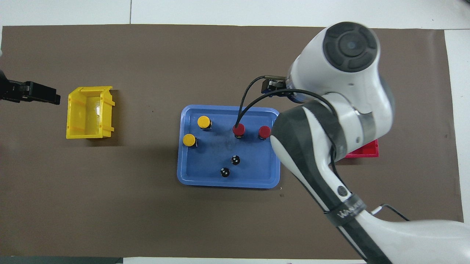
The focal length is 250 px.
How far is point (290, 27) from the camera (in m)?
0.898
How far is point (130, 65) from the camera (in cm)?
88.1
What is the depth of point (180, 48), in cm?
89.1
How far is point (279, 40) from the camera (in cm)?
89.1
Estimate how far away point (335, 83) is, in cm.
33.9
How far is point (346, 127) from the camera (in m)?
0.353
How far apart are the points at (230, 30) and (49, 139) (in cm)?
72.8
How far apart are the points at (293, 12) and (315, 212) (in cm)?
70.4
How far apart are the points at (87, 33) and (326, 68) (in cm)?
90.5
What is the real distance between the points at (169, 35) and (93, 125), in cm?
41.1
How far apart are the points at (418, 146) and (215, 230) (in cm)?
73.5
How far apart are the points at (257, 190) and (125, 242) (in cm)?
45.9
